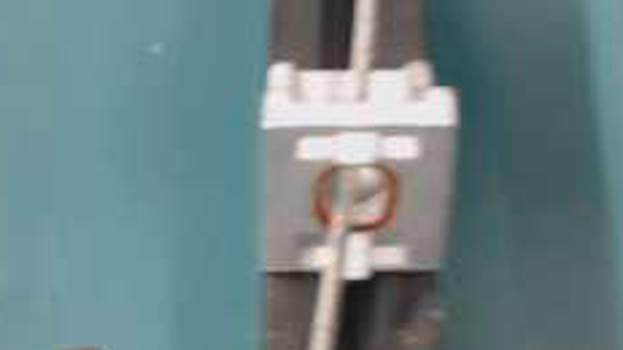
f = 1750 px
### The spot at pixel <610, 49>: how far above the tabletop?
0.0 cm.

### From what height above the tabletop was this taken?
20.2 cm.

